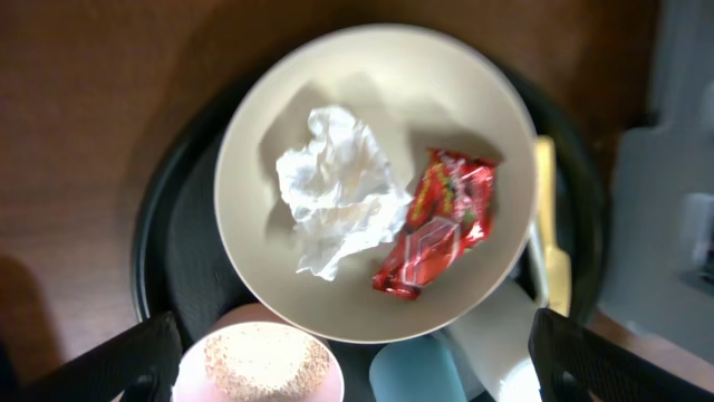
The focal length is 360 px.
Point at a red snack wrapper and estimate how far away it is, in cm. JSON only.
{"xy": [447, 225], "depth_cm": 25.4}
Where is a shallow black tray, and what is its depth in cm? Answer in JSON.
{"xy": [190, 285], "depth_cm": 28.1}
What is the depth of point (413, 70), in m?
0.232
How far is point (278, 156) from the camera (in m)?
0.252
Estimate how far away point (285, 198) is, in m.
0.245
